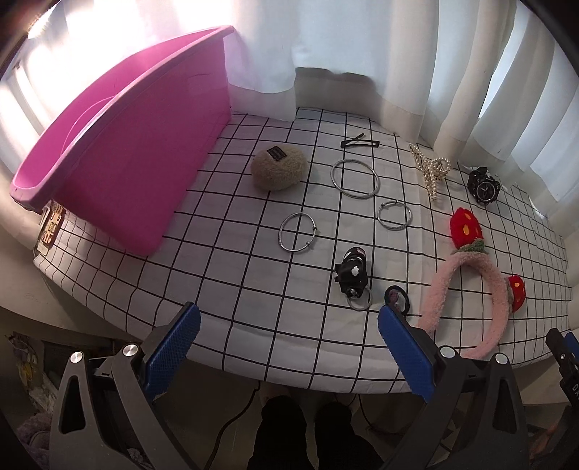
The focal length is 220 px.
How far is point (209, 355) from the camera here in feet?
0.670

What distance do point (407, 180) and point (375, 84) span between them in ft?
0.600

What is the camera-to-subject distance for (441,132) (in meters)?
0.282

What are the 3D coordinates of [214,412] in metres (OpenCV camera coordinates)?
(-0.338, 0.760, 0.734)

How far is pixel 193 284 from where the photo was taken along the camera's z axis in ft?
0.779

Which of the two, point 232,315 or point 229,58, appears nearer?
point 232,315

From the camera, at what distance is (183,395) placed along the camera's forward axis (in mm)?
760

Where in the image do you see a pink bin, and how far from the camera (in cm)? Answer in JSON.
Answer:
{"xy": [119, 144], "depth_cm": 13.7}

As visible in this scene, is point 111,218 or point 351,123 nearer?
point 111,218

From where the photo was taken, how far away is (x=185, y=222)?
0.272 metres

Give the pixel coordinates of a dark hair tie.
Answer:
(397, 296)

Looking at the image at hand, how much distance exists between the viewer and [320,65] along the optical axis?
0.297 meters

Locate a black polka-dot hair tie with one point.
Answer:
(352, 271)

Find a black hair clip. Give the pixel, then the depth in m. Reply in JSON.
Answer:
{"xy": [359, 141], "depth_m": 0.334}

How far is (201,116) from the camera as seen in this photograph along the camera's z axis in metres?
0.259

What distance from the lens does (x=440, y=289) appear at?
20.6cm

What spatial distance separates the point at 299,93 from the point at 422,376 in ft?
1.465

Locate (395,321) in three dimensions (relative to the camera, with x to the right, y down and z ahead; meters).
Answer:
(0.049, 0.037, 0.090)

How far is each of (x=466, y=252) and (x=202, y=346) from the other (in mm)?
336

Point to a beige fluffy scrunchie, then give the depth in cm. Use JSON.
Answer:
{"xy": [279, 169], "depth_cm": 26.0}

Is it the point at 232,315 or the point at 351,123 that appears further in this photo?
the point at 351,123

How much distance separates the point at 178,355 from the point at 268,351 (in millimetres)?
143
